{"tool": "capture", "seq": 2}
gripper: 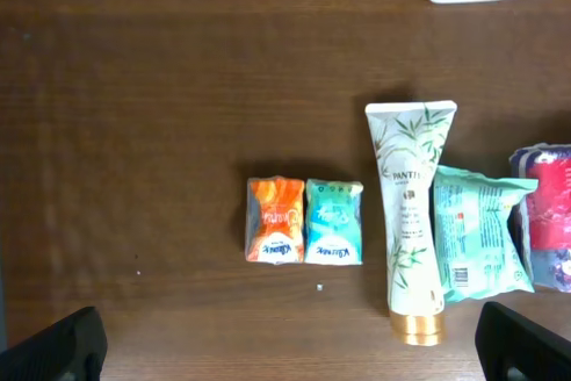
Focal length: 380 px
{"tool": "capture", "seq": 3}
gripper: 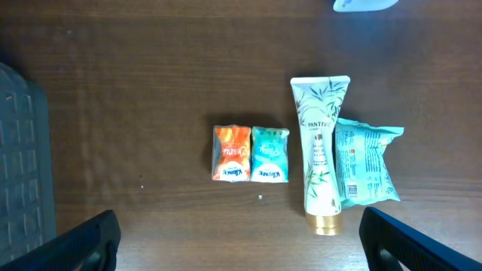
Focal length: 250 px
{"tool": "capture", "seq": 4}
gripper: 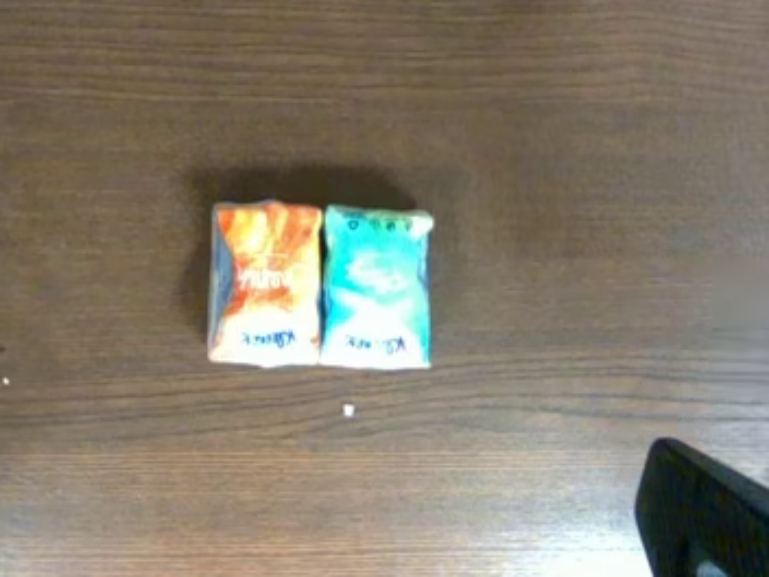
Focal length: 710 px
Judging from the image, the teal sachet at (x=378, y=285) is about 73 mm long.
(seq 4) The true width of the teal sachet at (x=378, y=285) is 49 mm.
